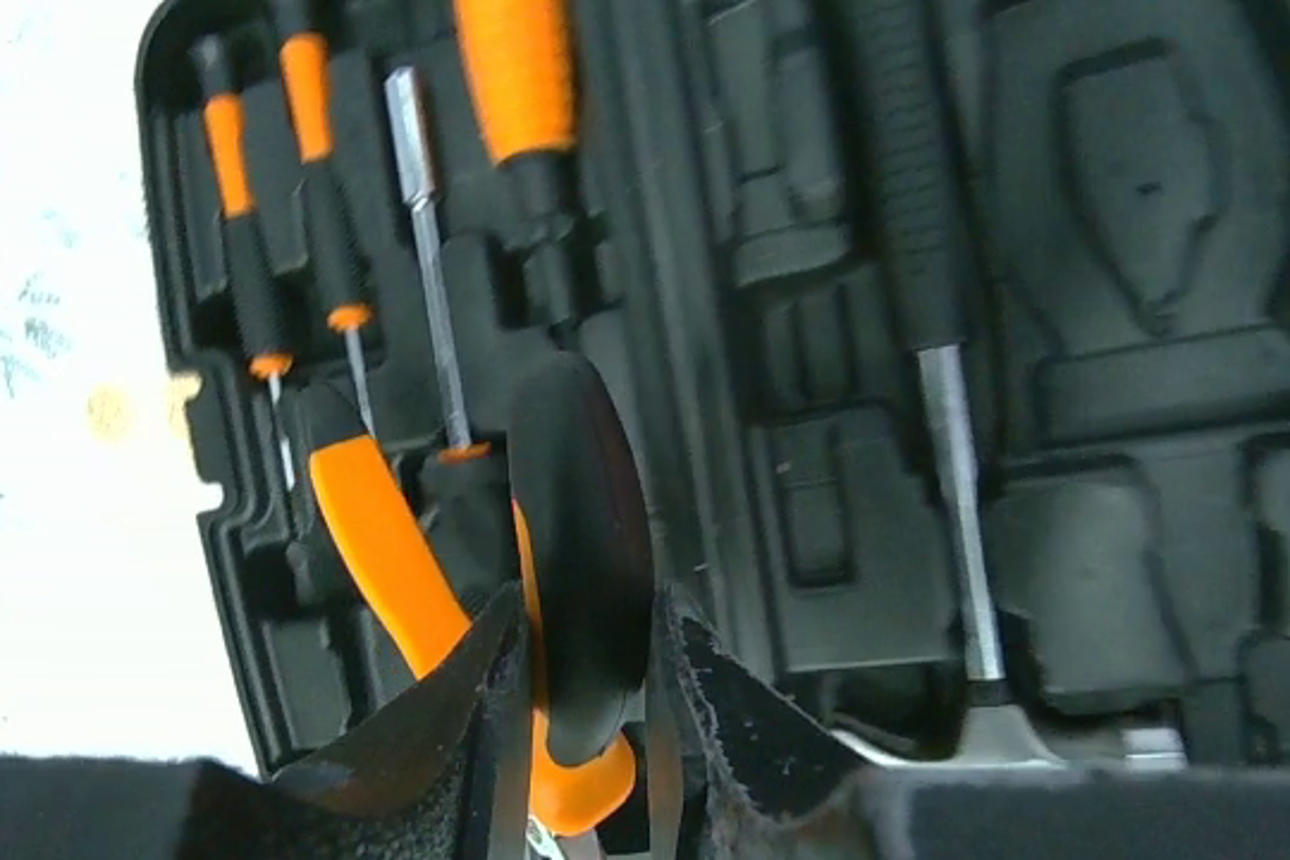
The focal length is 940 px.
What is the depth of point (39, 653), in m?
0.35
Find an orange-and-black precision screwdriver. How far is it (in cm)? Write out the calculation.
Position in the image: (249, 275)
Edges: (202, 38), (295, 483)
Span in pixels = √((295 − 202)² + (483 − 38)²) = 455 px
Actual span ≈ 12.9 cm
Distance = focal length × actual span / span in pixels = 940 × 12.9 / 455 = 26.7 cm
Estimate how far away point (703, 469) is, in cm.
22.0
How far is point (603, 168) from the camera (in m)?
0.23
